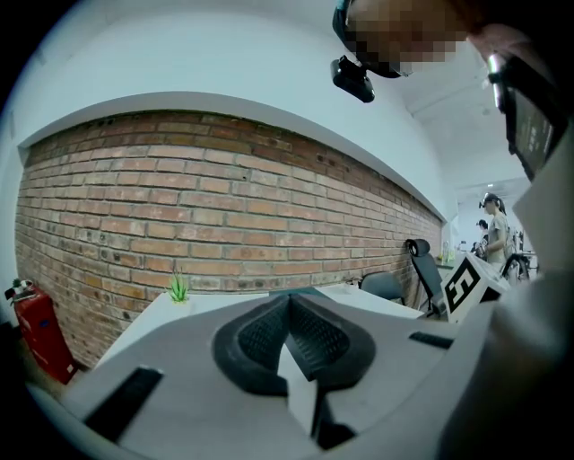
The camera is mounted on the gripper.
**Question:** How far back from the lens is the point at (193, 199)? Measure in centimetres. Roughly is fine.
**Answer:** Looks like 40 centimetres.

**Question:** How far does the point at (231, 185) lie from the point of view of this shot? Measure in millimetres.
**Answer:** I'd estimate 457 millimetres.

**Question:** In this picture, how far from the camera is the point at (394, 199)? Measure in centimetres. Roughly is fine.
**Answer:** 88 centimetres or so.

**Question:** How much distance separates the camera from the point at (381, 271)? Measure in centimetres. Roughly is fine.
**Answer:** I'd say 75 centimetres.

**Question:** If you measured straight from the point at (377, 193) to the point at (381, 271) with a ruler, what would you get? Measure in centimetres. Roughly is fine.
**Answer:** Roughly 51 centimetres in a straight line.

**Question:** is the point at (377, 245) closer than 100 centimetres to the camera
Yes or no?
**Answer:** yes

